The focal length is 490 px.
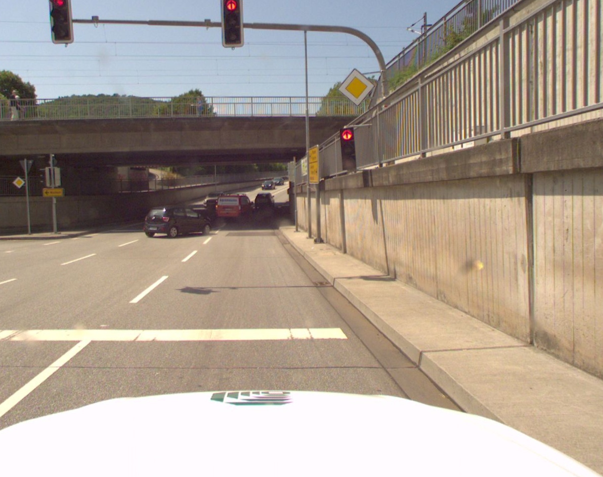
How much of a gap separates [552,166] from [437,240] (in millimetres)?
2875

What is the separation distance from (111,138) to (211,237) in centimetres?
1235

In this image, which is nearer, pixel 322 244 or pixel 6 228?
pixel 322 244

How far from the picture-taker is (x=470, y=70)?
5949mm

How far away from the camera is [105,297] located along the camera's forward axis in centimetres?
806

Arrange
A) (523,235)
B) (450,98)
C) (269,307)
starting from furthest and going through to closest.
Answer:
(269,307) → (450,98) → (523,235)

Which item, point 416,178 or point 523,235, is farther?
point 416,178

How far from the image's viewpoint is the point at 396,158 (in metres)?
9.69

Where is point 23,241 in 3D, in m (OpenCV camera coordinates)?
(-12.83, 0.14, 21.08)

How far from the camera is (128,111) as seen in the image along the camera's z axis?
26.8 m

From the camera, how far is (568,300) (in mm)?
4411

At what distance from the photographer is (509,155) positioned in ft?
15.9

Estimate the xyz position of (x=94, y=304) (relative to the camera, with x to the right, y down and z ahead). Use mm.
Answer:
(-3274, 1023, 7383)

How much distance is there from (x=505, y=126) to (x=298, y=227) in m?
21.3

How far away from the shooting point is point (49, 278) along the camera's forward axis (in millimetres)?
10163

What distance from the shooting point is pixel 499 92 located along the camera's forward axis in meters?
5.33

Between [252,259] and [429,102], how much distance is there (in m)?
7.96

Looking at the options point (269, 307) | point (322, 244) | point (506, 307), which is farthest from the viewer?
point (322, 244)

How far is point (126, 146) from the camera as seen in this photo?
29.5 metres

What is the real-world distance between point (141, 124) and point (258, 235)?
1049cm

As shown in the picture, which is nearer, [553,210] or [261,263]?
[553,210]

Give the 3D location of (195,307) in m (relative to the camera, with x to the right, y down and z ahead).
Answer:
(-1.66, 1.02, 7.39)

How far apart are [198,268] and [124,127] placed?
1931cm
